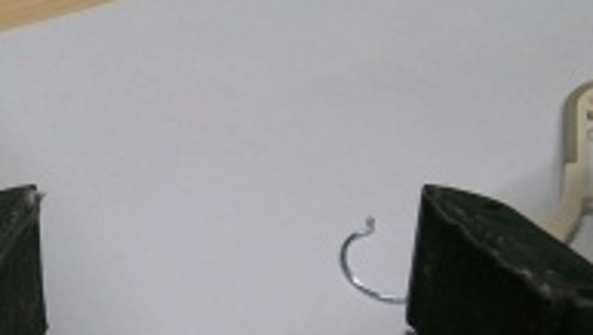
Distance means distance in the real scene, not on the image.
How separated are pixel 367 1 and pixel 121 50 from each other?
20.3 cm

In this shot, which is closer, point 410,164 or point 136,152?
point 136,152

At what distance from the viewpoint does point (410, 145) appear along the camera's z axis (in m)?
0.410

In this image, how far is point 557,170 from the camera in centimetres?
41.1

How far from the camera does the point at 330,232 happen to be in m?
0.343

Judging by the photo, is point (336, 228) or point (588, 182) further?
point (588, 182)

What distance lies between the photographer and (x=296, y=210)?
1.151 ft

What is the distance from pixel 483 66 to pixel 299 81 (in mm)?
134

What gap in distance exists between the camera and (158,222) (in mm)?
328

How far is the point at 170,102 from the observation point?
16.07 inches

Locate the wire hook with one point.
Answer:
(354, 281)

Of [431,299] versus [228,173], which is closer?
[431,299]

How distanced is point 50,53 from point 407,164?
240 mm

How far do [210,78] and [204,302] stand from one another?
0.602 feet

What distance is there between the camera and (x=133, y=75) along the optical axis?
1.398ft

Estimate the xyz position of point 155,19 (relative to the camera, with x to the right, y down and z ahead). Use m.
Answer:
(-0.103, -0.106, 0.482)

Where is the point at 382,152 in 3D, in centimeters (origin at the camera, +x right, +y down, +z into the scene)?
(4.8, -0.8, 40.0)

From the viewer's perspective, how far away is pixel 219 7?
51.0 centimetres
